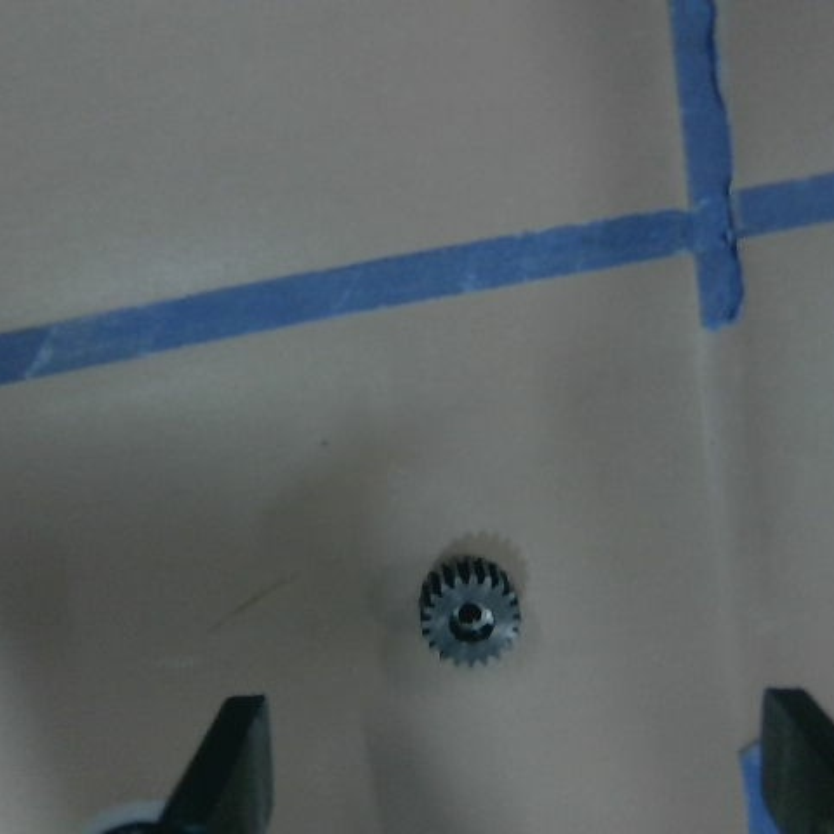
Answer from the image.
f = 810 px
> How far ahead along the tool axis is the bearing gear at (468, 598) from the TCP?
The bearing gear at (468, 598) lies ahead of the gripper tips, along the gripper axis, by 1.8cm.
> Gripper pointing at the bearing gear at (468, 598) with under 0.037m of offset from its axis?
Yes
